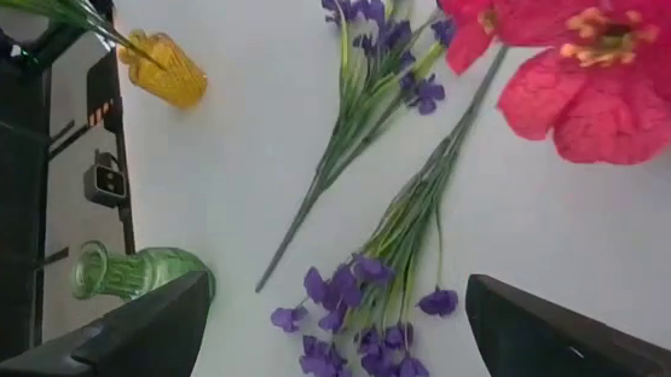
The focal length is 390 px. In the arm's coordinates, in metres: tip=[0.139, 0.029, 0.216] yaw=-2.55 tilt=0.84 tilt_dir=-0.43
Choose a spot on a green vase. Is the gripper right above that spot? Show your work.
Green vase: pixel (114, 273)
Where the gripper would land: (469, 328)
Gap right in the picture ≈ -0.257 m
Gap up in the picture ≈ 0.045 m
Picture right, in the arm's axes = (cos(yaw), sin(yaw)) = (cos(-2.55), sin(-2.55)) = (-0.830, -0.558)
Picture up, in the arm's axes = (-sin(yaw), cos(yaw)) = (0.558, -0.830)
Move = gap right × picture right + gap up × picture up = -0.257 × (-0.830, -0.558) + 0.045 × (0.558, -0.830) = (0.238, 0.106) m
Target = tip + move = (0.139, 0.029) + (0.238, 0.106) = (0.377, 0.135) m
Length of the move = √(0.238² + 0.106²) = 0.261 m
Lined up (within 0.02 m)? 0.261 ≥ 0.02, so no
